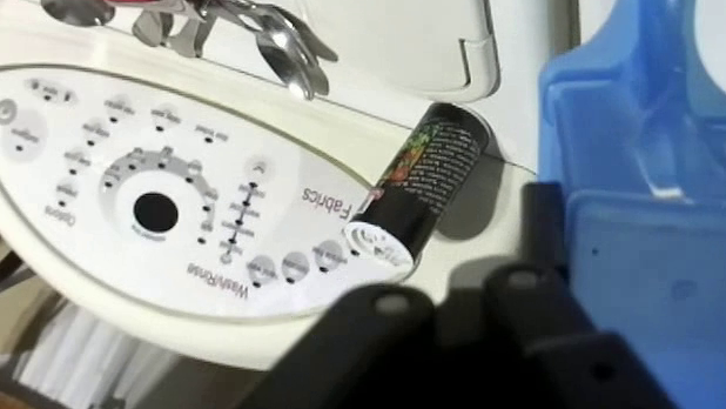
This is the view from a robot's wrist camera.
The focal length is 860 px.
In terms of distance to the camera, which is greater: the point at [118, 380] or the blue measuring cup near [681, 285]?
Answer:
My answer is the point at [118, 380].
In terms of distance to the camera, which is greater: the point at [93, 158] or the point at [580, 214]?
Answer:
My answer is the point at [93, 158].
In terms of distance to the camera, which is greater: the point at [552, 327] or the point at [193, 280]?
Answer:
My answer is the point at [193, 280].
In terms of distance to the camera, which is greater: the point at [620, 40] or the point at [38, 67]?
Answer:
My answer is the point at [38, 67].
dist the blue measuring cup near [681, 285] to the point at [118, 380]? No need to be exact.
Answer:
Approximately 85cm.
